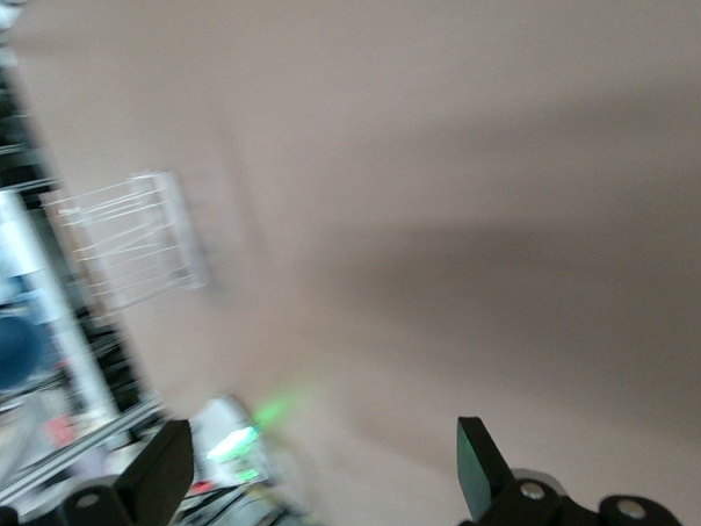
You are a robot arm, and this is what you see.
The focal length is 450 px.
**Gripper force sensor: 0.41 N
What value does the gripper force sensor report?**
0.41 N

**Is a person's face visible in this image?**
No, no face is visible.

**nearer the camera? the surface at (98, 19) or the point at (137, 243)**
surface at (98, 19)

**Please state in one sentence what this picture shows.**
The picture shows a blurry, tilted view of a plain beige surface with a white slatted rack and assorted items along the left side, and dark gripper parts at the bottom edge.

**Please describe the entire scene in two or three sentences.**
A broad, softly shadowed beige surface fills most of the view, and the image is blurred and tilted. Along the left side are a white slatted rack, a rounded blue object and other indistinct items, with a bright green glow lower down. Dark gripper parts with visible screws extend into the view from the bottom.

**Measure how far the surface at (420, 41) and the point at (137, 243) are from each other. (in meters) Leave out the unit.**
0.816

